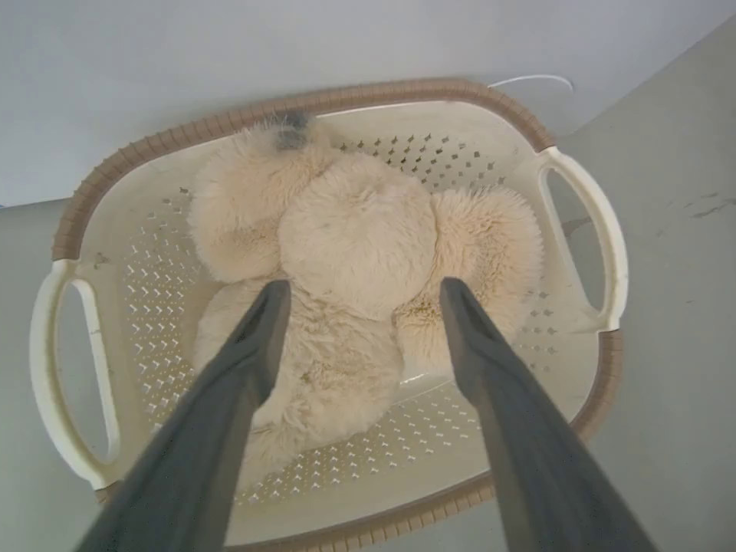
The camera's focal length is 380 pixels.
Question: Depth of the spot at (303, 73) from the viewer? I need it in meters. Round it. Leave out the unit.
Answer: 0.20

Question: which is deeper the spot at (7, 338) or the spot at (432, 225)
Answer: spot at (7, 338)

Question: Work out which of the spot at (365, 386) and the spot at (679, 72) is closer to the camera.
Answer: spot at (365, 386)

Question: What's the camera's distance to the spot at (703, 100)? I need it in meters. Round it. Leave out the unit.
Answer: 0.42

